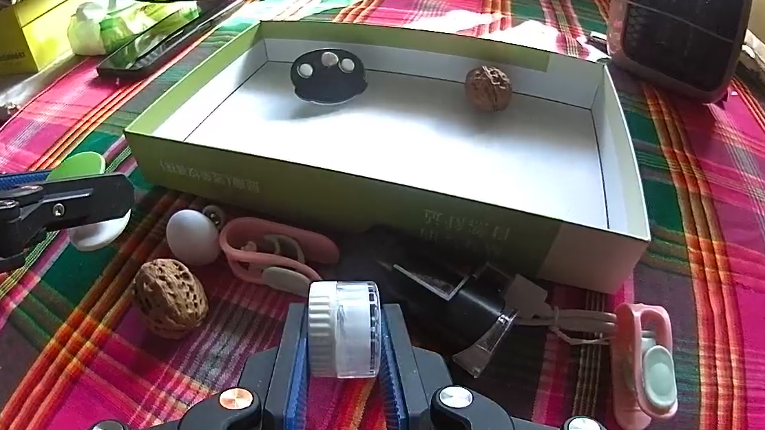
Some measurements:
I'd like the real length of the ribbed white lid, please.
~2.6 centimetres.
Looking at the ribbed white lid, how wide is it?
~1.9 centimetres.
Order the box and the ribbed white lid by distance to the camera: which is closest?
The ribbed white lid.
How far is it from the heater located at (680,18) over to the ribbed white lid located at (343,331)?
~32.3 centimetres.
Which object lies further away from the lens, the pink case or the black round remote?
The black round remote.
Measure the width of the black round remote from the image.
~4.6 centimetres.
I'd like to know which is nearer the camera: the white ball or the heater.
The white ball.
